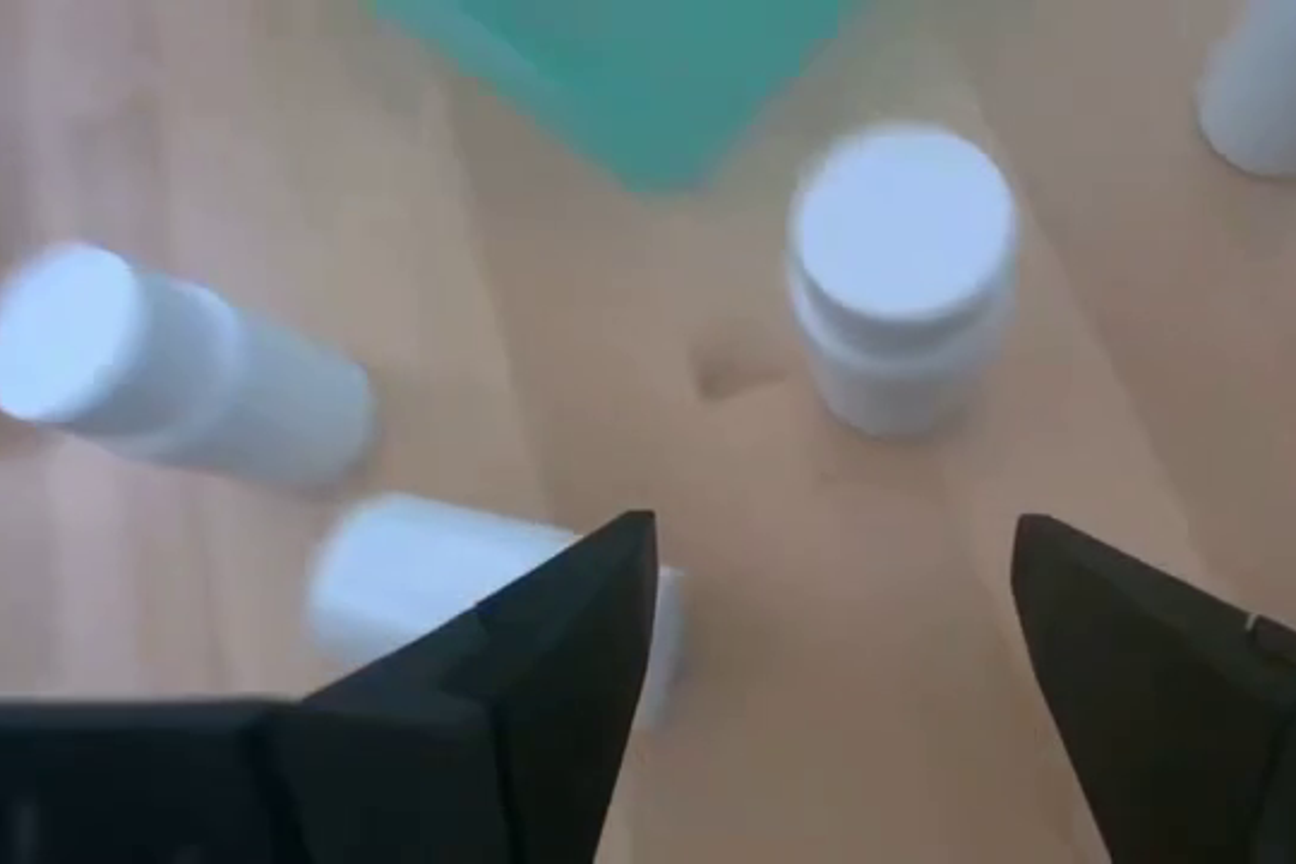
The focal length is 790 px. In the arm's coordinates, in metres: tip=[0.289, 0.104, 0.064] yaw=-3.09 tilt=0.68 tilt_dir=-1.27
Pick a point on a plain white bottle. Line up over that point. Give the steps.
Plain white bottle: at (906, 226)
Going straight down, the gripper lands at: (872, 608)
Offset right in the image ~ 0.012 m
Offset up in the image ~ 0.054 m
Image right, in the arm's axes = (cos(yaw), sin(yaw)) = (cos(-3.09), sin(-3.09)) = (-0.999, -0.052)
Image up, in the arm's axes = (-sin(yaw), cos(yaw)) = (0.052, -0.999)
Move = offset right * image right + offset up * image up = 0.012 * (-0.999, -0.052) + 0.054 * (0.052, -0.999) = (-0.009, -0.055) m
Goal = tip + move = (0.289, 0.104) + (-0.009, -0.055) = (0.280, 0.049) m
Distance to move = sqrt((-0.009)**2 + (-0.055)**2) = 0.056 m
Lined up to begin with (within 0.02 m)? 0.056 >= 0.02, so no
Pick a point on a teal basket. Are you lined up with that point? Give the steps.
Teal basket: at (646, 75)
Going straight down, the gripper lands at: (872, 608)
Offset right in the image ~ -0.062 m
Offset up in the image ~ 0.156 m
Image right, in the arm's axes = (cos(yaw), sin(yaw)) = (cos(-3.09), sin(-3.09)) = (-0.999, -0.052)
Image up, in the arm's axes = (-sin(yaw), cos(yaw)) = (0.052, -0.999)
Move = offset right * image right + offset up * image up = -0.062 * (-0.999, -0.052) + 0.156 * (0.052, -0.999) = (0.070, -0.153) m
Goal = tip + move = (0.289, 0.104) + (0.070, -0.153) = (0.359, -0.049) m
Distance to move = sqrt(0.070**2 + (-0.153)**2) = 0.168 m
Lined up (within 0.02 m)? 0.168 >= 0.02, so no
